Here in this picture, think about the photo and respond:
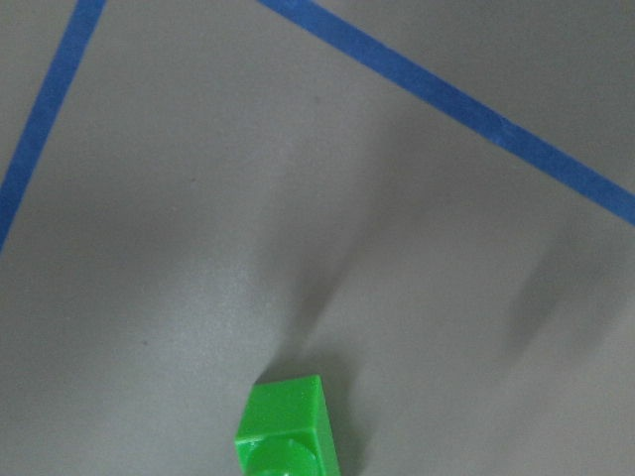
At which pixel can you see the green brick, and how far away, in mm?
(287, 430), 168 mm

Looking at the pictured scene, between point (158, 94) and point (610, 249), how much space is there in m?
0.19

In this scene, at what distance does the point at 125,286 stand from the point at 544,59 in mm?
193

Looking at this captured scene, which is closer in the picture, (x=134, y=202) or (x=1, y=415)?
(x=134, y=202)

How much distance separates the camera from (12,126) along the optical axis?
0.19 m

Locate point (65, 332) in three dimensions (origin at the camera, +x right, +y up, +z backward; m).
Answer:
(-0.113, -0.043, -0.205)

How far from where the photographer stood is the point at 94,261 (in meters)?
0.20

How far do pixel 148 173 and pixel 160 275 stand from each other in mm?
44

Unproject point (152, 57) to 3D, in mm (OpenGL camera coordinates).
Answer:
(-65, 70, -178)

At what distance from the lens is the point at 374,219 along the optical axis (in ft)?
0.62

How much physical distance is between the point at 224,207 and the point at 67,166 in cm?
6.7

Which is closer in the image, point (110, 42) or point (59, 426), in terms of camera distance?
point (110, 42)

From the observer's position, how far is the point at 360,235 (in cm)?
19.1

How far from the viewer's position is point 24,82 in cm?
18.2

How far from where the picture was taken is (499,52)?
0.568 feet

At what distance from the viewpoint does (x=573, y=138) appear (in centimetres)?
17.9

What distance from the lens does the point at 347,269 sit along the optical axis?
19.4cm

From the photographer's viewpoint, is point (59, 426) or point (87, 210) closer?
point (87, 210)
